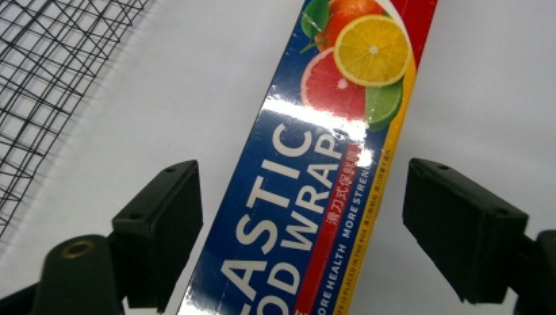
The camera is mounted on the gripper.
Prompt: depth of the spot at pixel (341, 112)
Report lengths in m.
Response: approximately 0.107 m

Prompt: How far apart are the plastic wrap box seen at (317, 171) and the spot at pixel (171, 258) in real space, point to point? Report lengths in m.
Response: approximately 0.054 m

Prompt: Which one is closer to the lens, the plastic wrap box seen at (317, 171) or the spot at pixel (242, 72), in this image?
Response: the plastic wrap box seen at (317, 171)

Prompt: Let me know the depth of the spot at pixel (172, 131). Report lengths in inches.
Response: approximately 6.6 in

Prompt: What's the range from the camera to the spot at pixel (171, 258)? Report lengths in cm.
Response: approximately 7.2 cm

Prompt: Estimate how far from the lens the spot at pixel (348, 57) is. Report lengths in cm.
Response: approximately 11.2 cm

